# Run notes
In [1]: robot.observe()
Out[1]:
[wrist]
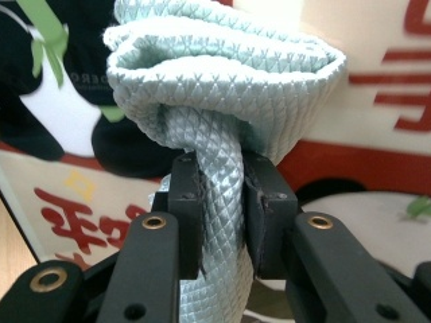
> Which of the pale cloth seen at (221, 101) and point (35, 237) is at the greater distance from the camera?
point (35, 237)
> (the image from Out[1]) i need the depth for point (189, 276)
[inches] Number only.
3.1
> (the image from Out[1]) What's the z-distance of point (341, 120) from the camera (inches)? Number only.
3.3
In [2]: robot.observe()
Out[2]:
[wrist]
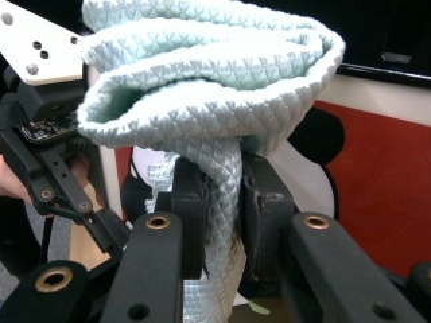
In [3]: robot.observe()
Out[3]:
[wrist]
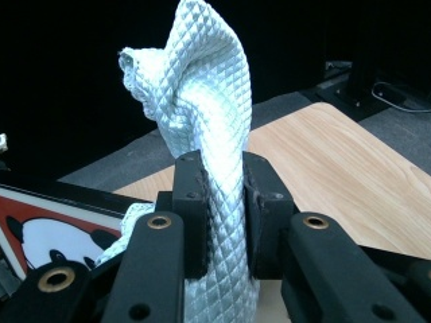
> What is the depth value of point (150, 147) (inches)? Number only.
55.8
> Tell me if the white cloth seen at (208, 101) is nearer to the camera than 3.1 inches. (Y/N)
N
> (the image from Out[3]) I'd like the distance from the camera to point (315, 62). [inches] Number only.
52.6
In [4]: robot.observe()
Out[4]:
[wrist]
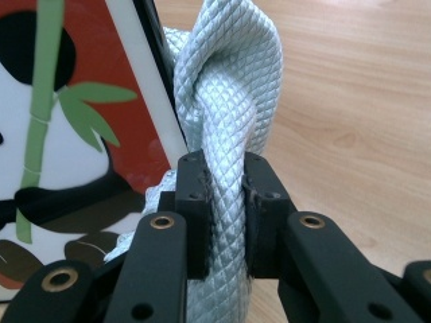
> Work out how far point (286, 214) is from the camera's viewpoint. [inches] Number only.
3.1
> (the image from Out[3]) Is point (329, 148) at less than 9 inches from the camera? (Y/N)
N
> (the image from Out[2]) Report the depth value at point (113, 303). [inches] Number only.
1.9
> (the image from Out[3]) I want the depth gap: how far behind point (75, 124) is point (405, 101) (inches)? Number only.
10.6
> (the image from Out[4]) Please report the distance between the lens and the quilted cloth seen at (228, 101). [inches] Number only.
4.1
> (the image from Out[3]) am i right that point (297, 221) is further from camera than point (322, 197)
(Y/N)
N
